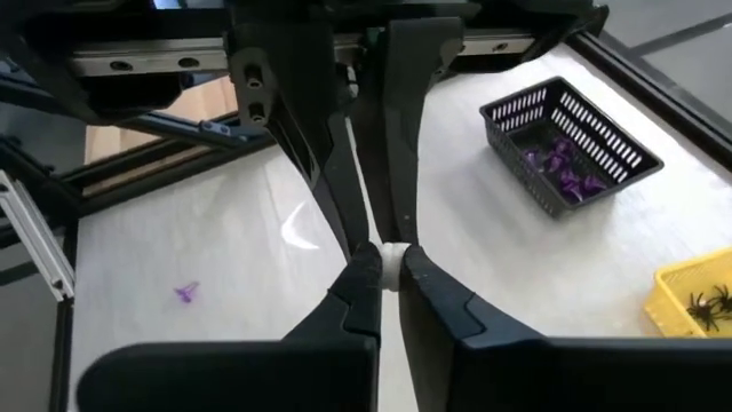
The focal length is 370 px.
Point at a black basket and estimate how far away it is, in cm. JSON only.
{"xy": [544, 115], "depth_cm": 45.9}
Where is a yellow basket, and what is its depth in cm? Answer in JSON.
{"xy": [687, 278], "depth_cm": 32.1}
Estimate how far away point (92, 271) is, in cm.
42.4
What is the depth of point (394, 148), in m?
0.117
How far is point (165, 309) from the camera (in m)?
0.390
